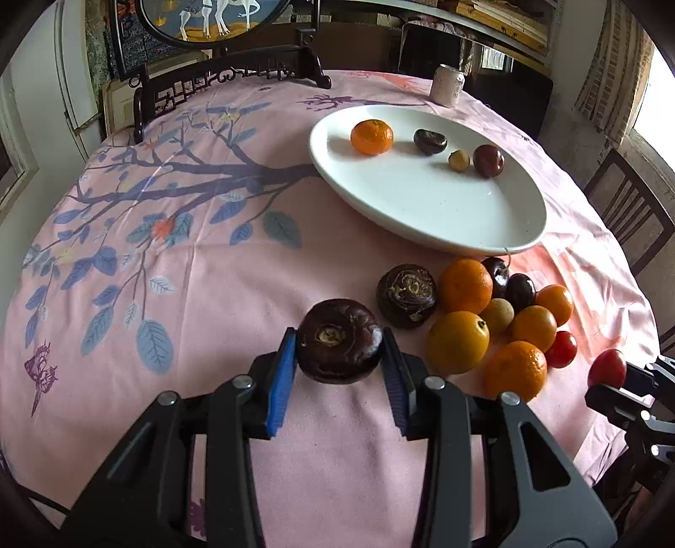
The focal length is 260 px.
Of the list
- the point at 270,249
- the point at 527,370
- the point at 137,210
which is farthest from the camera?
the point at 137,210

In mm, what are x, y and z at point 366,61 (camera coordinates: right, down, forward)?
(131, -922, 884)

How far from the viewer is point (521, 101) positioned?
1104 millimetres

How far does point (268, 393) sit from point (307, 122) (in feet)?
1.062

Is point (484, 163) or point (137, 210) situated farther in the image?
point (484, 163)

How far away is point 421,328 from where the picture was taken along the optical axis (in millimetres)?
155

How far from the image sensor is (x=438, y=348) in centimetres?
12.9

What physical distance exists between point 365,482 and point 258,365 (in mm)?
86

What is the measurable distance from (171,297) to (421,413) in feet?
0.545

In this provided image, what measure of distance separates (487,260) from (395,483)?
0.510 feet

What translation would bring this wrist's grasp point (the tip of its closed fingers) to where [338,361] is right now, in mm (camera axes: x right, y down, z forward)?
(1, 4, -28)

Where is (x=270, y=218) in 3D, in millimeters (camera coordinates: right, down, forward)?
(-54, -40, 202)

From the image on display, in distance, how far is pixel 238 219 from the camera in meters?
0.199

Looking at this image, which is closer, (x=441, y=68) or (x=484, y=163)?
(x=484, y=163)

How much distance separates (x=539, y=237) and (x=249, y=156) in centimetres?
29.4

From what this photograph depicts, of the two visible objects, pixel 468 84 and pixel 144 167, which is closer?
pixel 144 167

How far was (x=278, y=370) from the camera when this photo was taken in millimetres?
87

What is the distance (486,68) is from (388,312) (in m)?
2.729

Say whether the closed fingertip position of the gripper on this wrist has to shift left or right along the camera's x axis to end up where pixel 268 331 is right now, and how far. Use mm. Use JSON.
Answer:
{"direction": "left", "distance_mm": 41}

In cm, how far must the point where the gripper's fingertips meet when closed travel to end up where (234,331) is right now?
6.4

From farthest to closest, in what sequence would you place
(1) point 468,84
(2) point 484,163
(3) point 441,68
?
(1) point 468,84
(3) point 441,68
(2) point 484,163

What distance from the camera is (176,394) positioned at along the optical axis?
2.64 inches

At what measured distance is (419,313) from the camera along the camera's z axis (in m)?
0.144

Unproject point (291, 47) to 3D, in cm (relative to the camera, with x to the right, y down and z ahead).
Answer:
(-9.4, -45.0, 38.0)

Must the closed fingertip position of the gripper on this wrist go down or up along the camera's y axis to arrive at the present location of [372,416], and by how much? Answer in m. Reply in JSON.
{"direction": "down", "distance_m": 0.046}

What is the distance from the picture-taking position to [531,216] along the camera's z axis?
0.203 m

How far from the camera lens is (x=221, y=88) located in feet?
1.392
